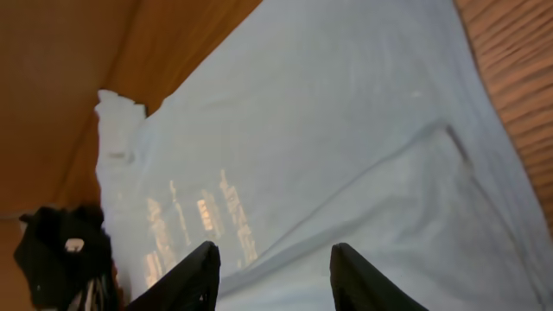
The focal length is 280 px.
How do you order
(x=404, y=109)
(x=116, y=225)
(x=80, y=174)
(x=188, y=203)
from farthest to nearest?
1. (x=80, y=174)
2. (x=116, y=225)
3. (x=188, y=203)
4. (x=404, y=109)

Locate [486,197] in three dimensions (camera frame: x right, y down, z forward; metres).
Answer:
(0.134, 0.027, 0.175)

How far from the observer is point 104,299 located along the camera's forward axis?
621mm

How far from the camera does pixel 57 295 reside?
0.604m

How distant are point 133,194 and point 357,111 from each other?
1.439 ft

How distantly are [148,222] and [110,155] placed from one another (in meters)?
0.177

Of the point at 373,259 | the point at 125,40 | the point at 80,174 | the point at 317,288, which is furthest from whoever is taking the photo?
the point at 80,174

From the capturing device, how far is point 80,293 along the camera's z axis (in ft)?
2.050

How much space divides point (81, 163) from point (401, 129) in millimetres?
746

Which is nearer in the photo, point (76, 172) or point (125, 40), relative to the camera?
point (125, 40)

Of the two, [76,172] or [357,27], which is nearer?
[357,27]

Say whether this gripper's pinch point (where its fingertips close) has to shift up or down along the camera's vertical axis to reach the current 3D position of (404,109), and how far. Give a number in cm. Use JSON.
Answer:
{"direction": "up", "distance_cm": 6.7}

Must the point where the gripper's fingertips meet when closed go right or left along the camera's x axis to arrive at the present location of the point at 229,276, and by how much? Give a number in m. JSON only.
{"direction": "left", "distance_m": 0.056}

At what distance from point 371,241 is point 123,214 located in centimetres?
48.9

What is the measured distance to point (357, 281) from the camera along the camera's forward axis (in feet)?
0.220

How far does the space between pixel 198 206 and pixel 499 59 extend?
0.342 meters

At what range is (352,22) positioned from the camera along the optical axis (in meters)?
0.220

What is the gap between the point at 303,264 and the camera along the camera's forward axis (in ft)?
0.896

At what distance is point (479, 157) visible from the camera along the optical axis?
17.5 cm

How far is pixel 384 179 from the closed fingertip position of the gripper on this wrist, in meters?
0.149

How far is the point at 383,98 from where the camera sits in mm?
210

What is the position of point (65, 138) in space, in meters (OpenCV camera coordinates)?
(-0.486, -0.036, 0.646)

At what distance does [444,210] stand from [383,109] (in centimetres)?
8.3

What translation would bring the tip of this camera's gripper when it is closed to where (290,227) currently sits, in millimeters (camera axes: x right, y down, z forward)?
(17, 38, 184)

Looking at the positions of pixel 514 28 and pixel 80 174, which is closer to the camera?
pixel 514 28

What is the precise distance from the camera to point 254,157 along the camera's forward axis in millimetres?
302

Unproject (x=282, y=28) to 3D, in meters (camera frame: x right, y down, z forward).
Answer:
(0.008, -0.118, 0.262)
